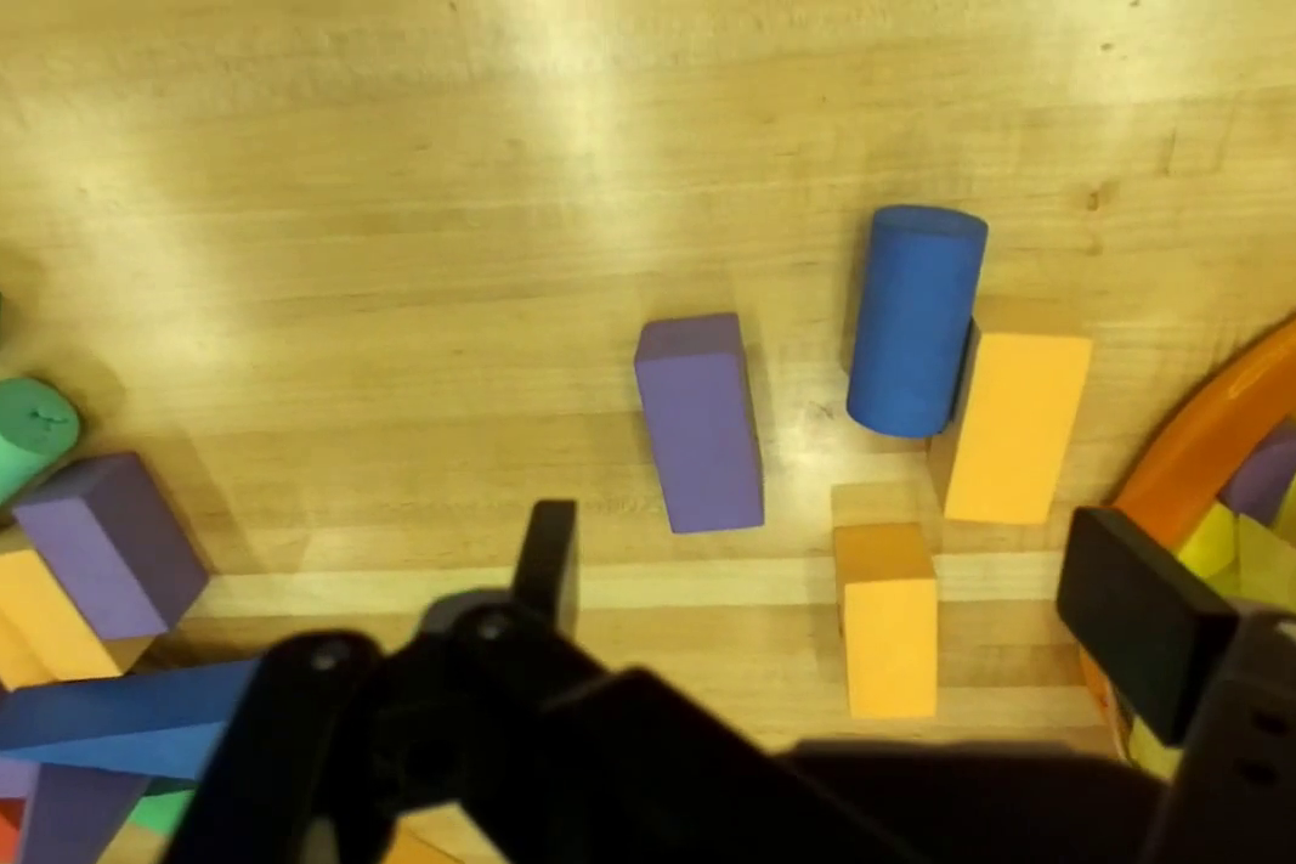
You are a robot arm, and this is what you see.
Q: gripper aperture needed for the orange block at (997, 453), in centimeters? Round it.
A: Roughly 4 cm
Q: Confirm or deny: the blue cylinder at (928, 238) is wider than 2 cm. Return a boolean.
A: True
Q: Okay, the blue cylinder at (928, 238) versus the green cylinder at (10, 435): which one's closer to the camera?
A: The blue cylinder
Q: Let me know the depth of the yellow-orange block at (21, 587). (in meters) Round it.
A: Roughly 0.40 m
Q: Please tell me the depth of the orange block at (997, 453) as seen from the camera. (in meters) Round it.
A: Roughly 0.32 m
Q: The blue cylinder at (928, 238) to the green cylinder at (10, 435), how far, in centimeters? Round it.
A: Roughly 36 cm
